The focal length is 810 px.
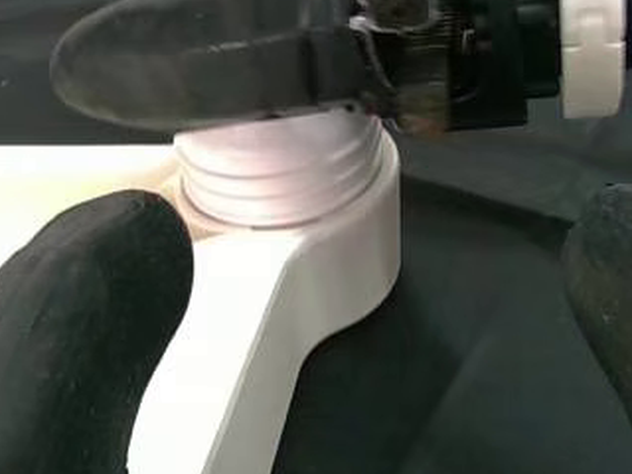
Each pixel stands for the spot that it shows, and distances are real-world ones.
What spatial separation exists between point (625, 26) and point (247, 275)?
0.094m

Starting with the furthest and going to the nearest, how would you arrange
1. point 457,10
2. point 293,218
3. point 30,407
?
1. point 293,218
2. point 457,10
3. point 30,407

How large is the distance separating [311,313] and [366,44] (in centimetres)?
8.8

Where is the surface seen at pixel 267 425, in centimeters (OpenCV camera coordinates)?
(-1.1, 4.2, 18.2)

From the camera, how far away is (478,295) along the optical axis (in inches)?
9.10

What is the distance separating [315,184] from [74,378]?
0.396ft

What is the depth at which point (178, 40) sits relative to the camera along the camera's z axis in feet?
0.439

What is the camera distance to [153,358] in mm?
88

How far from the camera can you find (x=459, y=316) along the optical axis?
22.6 cm

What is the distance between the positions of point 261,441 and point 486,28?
0.329 feet

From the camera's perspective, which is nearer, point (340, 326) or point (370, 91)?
point (370, 91)

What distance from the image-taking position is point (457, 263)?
0.240 m

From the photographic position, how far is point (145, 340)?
85mm

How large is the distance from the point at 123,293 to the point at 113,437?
0.54 inches

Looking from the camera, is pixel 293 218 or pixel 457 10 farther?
pixel 293 218

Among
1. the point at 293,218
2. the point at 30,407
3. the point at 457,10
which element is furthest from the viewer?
the point at 293,218

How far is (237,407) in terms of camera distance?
0.534 ft

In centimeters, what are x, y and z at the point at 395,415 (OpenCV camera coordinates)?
(2.0, 4.5, 20.6)

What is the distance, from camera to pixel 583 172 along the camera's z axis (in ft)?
0.848

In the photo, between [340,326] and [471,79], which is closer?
[471,79]

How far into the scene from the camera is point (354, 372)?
0.217 metres

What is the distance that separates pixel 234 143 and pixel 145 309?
96 mm

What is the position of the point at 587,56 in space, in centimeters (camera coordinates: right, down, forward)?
(4.6, -3.0, 13.4)
